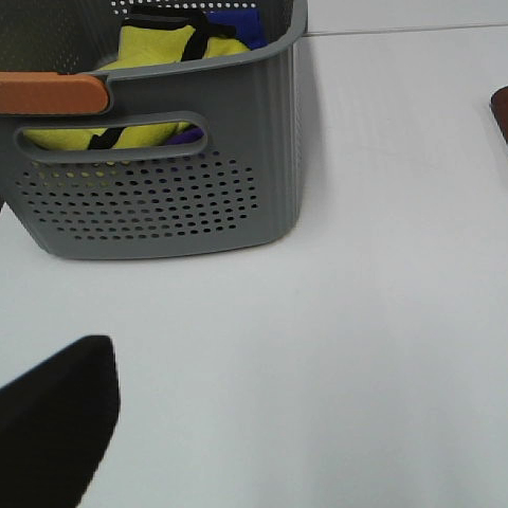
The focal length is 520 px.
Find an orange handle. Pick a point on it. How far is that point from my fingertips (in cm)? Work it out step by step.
Where the fingertips would meet: at (317, 368), depth ≈ 12.1 cm
Orange handle: at (44, 93), depth ≈ 28.9 cm
Ahead = object depth - fingertip depth = 28.9 - 12.1 = 16.8 cm
Right of the fingertips ≈ -14.9 cm
Down from the fingertips ≈ -10.7 cm
Straight-line distance = √(ahead² + right² + down²) = √(16.8² + (-14.9)² + (-10.7)²) = 24.9 cm
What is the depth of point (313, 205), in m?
0.471
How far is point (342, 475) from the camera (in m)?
0.328
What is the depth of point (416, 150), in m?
0.512
